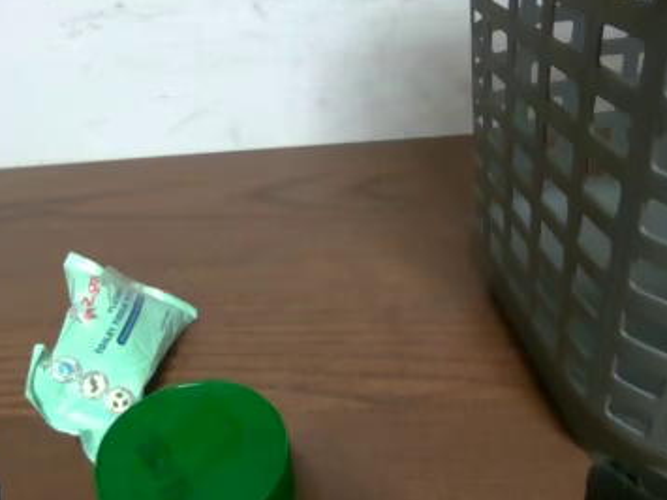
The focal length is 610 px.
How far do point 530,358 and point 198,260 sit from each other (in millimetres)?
241

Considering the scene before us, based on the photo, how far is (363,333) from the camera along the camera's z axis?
1.231 feet

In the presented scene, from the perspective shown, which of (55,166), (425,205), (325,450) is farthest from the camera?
(55,166)

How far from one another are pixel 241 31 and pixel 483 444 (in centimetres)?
42.1

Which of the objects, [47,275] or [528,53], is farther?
[47,275]

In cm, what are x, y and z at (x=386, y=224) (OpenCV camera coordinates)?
(4.0, -1.9, 48.4)

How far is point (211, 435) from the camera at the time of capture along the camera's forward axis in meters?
0.21

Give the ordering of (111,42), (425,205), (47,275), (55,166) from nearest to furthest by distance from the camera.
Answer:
(47,275)
(425,205)
(111,42)
(55,166)

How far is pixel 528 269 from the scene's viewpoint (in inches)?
12.10

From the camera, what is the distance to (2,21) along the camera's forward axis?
0.54 meters

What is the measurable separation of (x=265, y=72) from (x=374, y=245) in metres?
0.22

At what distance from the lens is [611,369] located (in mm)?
244

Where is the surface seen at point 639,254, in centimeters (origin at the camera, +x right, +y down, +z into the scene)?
(10.1, 0.2, 21.0)

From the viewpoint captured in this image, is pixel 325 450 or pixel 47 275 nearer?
pixel 325 450

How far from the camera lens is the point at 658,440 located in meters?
0.24

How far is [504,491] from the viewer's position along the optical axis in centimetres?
28.0

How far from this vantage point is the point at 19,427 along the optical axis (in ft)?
1.04

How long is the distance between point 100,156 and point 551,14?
0.50 metres

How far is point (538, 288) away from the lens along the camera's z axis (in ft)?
0.99

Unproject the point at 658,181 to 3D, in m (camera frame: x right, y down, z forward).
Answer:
(0.098, -0.021, 0.192)

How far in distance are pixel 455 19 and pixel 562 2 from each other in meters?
0.36

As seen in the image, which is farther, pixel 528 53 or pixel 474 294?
pixel 474 294

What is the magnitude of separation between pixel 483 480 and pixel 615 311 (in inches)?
4.20
